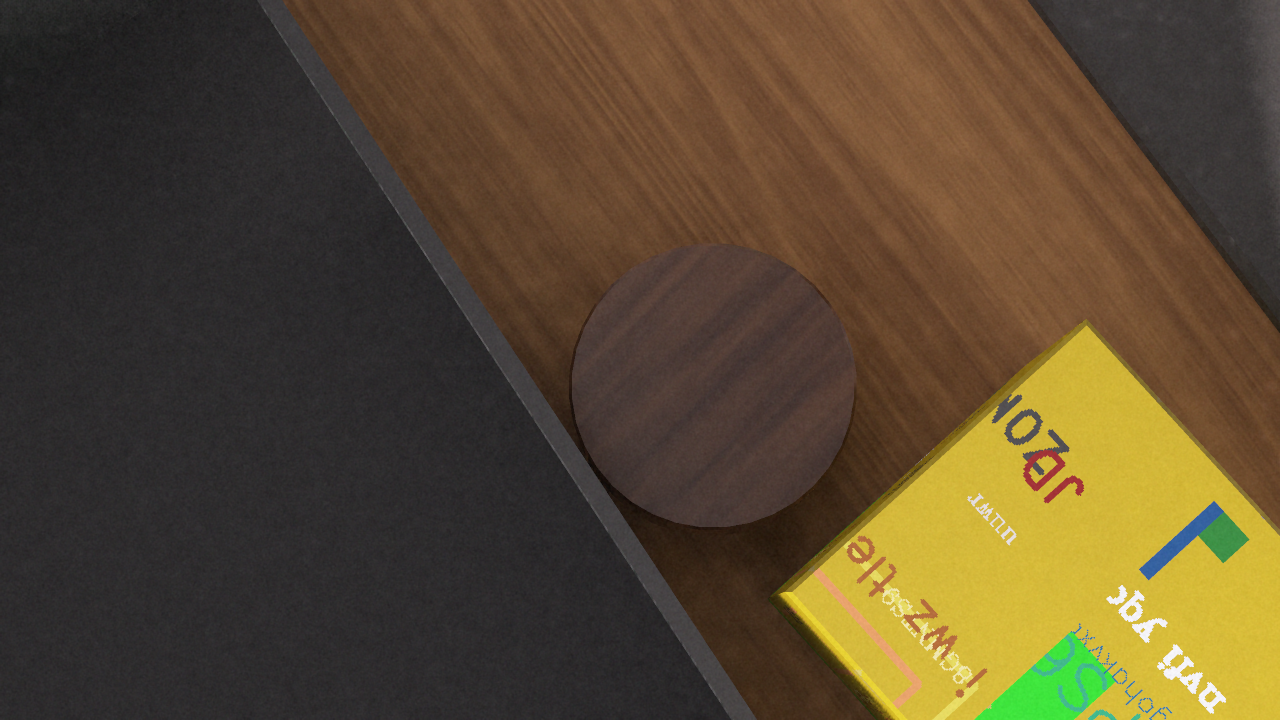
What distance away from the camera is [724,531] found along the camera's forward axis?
23.61 inches

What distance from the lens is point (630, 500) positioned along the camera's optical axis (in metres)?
0.593

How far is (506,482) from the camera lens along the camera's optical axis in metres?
0.622

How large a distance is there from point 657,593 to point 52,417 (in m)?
0.139

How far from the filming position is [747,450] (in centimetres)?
59.3

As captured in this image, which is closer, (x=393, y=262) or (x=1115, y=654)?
(x=1115, y=654)

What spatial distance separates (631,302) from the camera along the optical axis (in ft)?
1.954

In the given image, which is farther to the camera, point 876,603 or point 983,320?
point 983,320

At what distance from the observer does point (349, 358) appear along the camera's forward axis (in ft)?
2.046

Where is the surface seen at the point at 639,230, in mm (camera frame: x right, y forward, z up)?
(0, 628, 24)

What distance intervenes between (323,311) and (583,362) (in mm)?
57

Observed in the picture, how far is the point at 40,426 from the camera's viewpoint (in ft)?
2.044

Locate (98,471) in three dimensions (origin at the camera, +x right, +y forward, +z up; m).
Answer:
(-0.099, 0.622, -0.020)

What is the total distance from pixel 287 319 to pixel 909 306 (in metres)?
0.114

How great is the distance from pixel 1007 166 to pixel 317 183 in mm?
127

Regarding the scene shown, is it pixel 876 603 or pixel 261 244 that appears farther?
pixel 261 244

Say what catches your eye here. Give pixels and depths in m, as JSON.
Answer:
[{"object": "cylinder", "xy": [712, 388], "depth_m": 0.594}]

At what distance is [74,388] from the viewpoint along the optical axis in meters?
0.624
